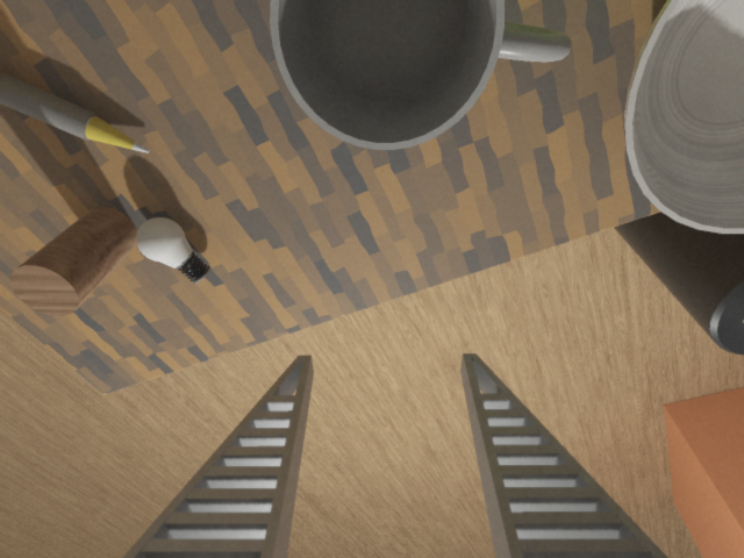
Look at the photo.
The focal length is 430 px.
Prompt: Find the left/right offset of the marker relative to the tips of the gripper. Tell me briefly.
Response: 17.9 centimetres left, approximately.

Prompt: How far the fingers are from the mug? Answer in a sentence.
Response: The fingertips are 19.1 centimetres from the mug.

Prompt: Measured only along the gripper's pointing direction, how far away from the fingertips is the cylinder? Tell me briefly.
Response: Looks like 13.8 centimetres.

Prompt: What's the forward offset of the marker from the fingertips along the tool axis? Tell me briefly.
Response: 18.2 centimetres more.

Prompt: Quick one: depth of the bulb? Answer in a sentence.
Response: Its depth is about 27.7 centimetres.

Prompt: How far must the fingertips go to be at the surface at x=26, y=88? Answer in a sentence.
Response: The surface at x=26, y=88 is 27.0 centimetres away.

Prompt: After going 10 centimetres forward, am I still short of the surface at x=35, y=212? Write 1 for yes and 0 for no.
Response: 1

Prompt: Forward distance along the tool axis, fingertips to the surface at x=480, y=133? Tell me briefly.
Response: 19.1 centimetres in the pointing direction.

